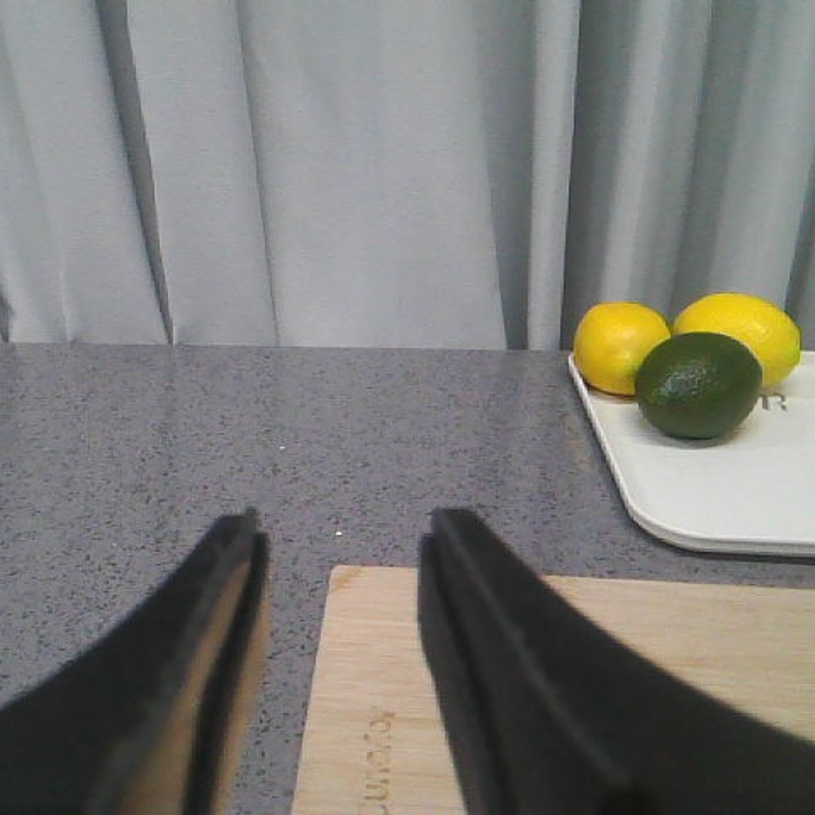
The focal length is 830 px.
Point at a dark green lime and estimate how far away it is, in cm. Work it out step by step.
Pixel: (696, 384)
Edges: (698, 331), (698, 440)
Size in pixels = 440 - 331 = 109 px
Real size ≈ 6.8 cm
Depth = focal length · real size / size in pixels = 830 · 6.8 / 109 = 51.8 cm
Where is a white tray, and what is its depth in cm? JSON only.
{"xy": [781, 477], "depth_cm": 48.2}
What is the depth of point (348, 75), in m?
0.618
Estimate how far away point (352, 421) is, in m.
0.566
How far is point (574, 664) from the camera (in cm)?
7.6
